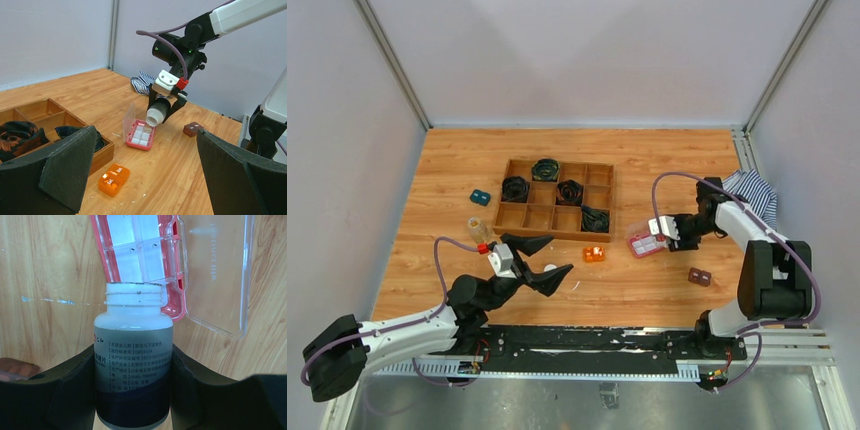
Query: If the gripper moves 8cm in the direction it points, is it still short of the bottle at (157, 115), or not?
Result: yes
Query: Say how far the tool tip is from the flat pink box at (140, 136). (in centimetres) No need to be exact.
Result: 34cm
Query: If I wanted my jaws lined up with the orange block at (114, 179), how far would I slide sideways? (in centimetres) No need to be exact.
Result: left: 6cm
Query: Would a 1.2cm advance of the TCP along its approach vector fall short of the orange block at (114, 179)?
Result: yes
